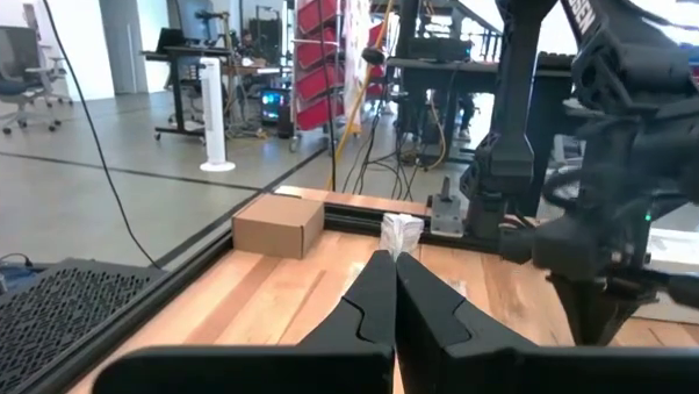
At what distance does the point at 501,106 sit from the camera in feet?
1.70

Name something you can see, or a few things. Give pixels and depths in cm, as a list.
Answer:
- office chair (11, 63): 424.1 cm

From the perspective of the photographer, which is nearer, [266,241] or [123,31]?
[266,241]

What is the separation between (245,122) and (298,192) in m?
4.01

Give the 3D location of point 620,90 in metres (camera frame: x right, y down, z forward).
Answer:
(0.213, -0.084, 0.290)

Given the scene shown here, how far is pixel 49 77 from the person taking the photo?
4.53 m

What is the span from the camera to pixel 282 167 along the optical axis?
3456 mm

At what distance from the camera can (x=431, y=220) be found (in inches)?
24.92

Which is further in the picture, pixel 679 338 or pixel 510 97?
pixel 510 97

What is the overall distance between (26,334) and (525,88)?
2.660 feet

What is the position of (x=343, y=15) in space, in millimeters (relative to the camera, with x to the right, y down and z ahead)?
(-57, -1645, 3444)

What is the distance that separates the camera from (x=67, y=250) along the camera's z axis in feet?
6.31

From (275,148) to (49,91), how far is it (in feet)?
9.37

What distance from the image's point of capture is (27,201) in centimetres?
247.4

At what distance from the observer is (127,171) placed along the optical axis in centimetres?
315.5

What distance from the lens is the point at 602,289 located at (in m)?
0.30

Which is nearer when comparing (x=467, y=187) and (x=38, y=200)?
(x=467, y=187)
